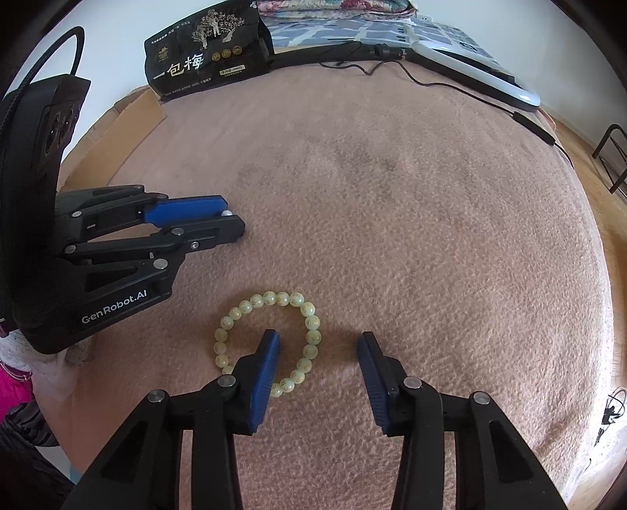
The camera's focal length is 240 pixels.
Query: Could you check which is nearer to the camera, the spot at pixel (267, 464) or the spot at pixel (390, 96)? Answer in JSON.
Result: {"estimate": "spot at pixel (267, 464)"}
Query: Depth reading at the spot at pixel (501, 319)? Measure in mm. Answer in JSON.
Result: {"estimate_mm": 109}
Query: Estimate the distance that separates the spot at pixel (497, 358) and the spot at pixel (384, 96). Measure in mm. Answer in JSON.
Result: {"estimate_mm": 263}
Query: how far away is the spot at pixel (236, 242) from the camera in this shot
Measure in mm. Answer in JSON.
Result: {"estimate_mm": 149}
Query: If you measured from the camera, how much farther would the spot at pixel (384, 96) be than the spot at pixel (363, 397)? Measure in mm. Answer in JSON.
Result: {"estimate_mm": 97}
